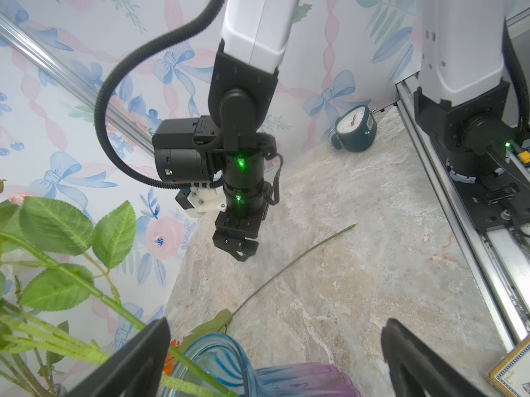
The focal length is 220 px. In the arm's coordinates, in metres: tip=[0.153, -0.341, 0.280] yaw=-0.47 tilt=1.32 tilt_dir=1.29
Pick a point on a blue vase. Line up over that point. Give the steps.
Blue vase: pixel (214, 352)
Where the gripper would land: (420, 395)
Error right in the picture ≈ -0.107 m
Error up in the picture ≈ 0.017 m
Picture right, in the arm's axes = (cos(yaw), sin(yaw)) = (cos(-0.47), sin(-0.47)) = (0.892, -0.453)
Picture up, in the arm's axes = (-sin(yaw), cos(yaw)) = (0.453, 0.892)
Move = error right × picture right + error up × picture up = -0.107 × (0.892, -0.453) + 0.017 × (0.453, 0.892) = (-0.088, 0.064) m
Goal = tip + move = (0.153, -0.341) + (-0.088, 0.064) = (0.065, -0.277) m
Length of the move = √((-0.088)² + 0.064²) = 0.109 m
Lined up before moving (within 0.02 m)? 0.109 ≥ 0.02, so no
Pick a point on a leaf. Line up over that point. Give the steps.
Leaf: pixel (57, 228)
Where the gripper would land: (420, 395)
Error right in the picture ≈ -0.154 m
Error up in the picture ≈ 0.079 m
Picture right, in the arm's axes = (cos(yaw), sin(yaw)) = (cos(-0.47), sin(-0.47)) = (0.892, -0.453)
Picture up, in the arm's axes = (-sin(yaw), cos(yaw)) = (0.453, 0.892)
Move = error right × picture right + error up × picture up = -0.154 × (0.892, -0.453) + 0.079 × (0.453, 0.892) = (-0.102, 0.140) m
Goal = tip + move = (0.153, -0.341) + (-0.102, 0.140) = (0.051, -0.201) m
Length of the move = √((-0.102)² + 0.140²) = 0.173 m
Lined up before moving (within 0.02 m)? 0.173 ≥ 0.02, so no
